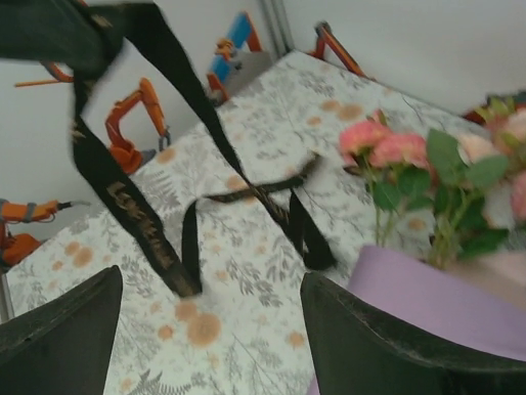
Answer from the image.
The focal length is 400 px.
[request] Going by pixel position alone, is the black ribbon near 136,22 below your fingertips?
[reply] no
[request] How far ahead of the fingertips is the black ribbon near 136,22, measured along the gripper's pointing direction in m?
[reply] 0.103 meters
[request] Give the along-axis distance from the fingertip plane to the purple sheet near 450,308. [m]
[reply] 0.096 meters
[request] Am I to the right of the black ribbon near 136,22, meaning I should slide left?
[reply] yes
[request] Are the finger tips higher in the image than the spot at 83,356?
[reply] yes
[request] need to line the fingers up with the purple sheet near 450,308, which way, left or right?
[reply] right
